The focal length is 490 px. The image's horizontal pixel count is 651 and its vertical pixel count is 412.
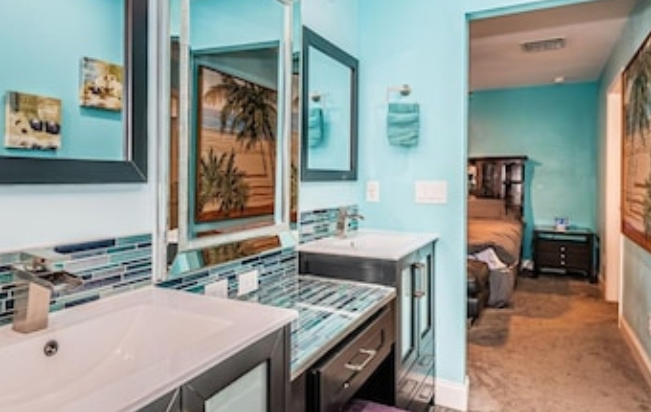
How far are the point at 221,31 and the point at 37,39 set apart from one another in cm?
71

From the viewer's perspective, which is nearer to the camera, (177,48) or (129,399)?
(129,399)

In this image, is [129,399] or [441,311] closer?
[129,399]

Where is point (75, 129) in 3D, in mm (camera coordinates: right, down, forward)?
(-644, -196, 1220)

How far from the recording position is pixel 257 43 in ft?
6.48

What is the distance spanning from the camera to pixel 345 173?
9.41ft

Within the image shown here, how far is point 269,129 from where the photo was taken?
206 centimetres

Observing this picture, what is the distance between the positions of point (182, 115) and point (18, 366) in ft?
2.78

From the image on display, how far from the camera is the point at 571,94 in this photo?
277 inches

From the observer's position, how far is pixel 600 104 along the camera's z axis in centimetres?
638

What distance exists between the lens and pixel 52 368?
1.04m

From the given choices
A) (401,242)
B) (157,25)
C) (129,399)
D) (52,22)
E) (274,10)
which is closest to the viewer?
(129,399)

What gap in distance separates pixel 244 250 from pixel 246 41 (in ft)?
2.63

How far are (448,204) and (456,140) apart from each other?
359mm

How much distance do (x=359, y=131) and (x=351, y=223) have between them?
0.59 meters

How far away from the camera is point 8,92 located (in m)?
1.07

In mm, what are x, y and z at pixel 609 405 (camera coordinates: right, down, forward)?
(1612, 1145, 2968)

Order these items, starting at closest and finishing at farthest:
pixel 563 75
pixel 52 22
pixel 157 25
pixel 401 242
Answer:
pixel 52 22, pixel 157 25, pixel 401 242, pixel 563 75

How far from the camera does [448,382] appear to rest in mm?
2892

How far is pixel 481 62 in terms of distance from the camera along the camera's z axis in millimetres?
5590

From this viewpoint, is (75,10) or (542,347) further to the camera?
(542,347)

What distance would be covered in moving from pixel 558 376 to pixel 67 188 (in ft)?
10.7

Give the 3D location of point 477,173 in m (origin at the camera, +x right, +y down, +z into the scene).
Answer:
(2.17, -0.47, 7.42)
